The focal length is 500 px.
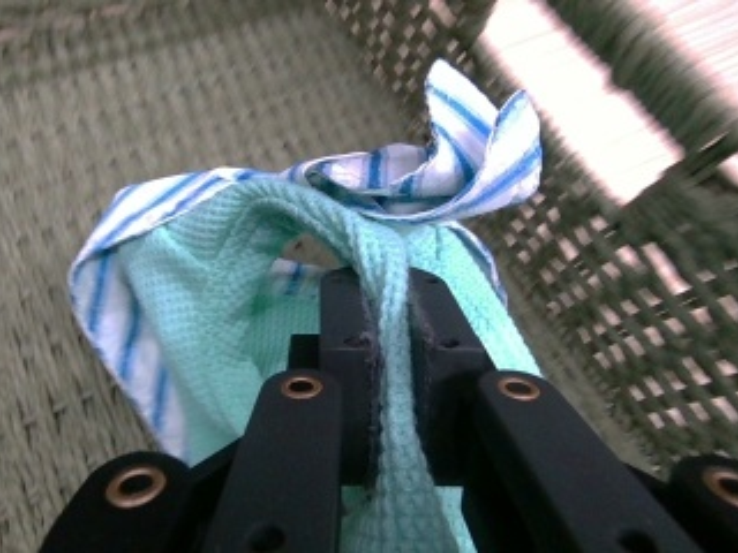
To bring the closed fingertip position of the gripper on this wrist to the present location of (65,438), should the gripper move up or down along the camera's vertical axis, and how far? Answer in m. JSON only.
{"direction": "down", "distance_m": 0.051}

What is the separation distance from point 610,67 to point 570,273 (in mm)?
79

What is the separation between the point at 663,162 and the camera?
0.907 ft

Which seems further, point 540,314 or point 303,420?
point 540,314

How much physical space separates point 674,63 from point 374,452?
4.74 inches

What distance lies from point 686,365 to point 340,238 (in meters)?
0.129

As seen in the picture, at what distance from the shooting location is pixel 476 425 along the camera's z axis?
7.3 centimetres

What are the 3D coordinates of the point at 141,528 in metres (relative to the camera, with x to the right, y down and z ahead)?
(-0.023, 0.026, 0.049)

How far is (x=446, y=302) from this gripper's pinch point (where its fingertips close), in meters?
0.023

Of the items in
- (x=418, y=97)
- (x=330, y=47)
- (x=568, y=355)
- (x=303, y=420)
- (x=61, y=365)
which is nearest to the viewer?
(x=303, y=420)

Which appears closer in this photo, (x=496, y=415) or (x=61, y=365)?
(x=496, y=415)

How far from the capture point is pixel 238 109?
242 mm

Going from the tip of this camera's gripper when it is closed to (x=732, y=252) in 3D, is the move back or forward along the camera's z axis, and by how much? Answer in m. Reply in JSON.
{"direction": "forward", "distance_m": 0.023}

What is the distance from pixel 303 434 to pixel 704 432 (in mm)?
168

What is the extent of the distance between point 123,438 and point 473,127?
0.517ft

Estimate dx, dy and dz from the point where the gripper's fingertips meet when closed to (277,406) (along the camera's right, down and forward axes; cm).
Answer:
(-1.4, 1.0, -4.7)

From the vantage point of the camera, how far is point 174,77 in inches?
9.65

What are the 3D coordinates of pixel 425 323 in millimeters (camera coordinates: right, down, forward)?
(10, 8, 87)

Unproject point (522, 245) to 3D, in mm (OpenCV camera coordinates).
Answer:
(64, -13, 215)

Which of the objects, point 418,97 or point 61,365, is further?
point 418,97

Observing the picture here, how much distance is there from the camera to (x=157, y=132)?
23.0 cm

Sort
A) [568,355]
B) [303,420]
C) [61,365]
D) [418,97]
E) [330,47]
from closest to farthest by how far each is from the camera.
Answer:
[303,420] < [61,365] < [568,355] < [418,97] < [330,47]

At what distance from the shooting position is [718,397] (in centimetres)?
16.3

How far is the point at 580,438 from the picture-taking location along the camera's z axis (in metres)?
0.063

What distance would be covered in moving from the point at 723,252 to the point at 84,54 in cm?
28.1

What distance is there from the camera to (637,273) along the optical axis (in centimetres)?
16.8

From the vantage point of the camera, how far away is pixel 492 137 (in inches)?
4.75
